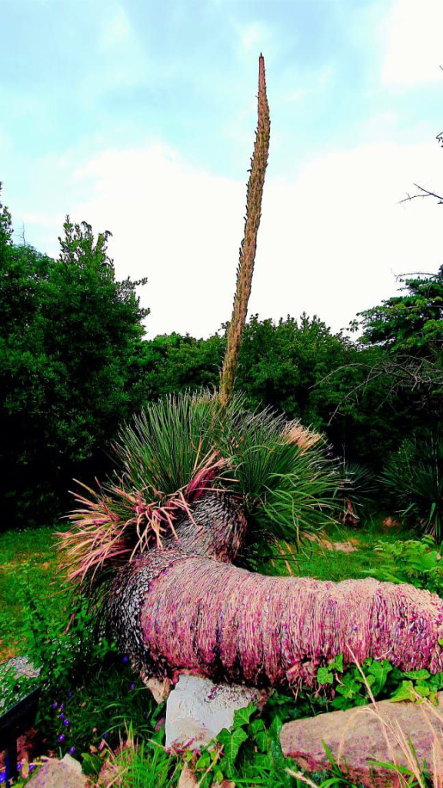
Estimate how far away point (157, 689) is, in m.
2.064
